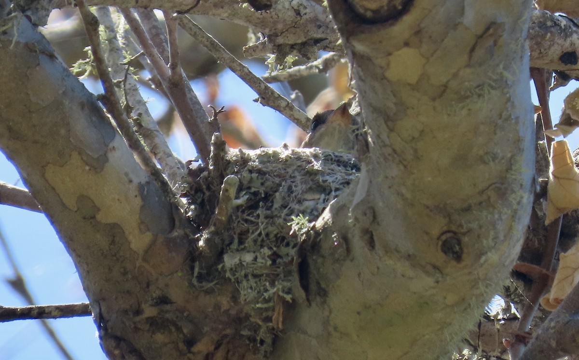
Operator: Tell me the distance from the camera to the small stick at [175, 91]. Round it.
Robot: around 12 in
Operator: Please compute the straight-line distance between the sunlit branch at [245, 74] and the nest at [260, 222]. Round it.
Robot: around 4 in
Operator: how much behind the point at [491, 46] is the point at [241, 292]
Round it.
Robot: around 2 in
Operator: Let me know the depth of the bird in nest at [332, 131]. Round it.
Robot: around 15 in
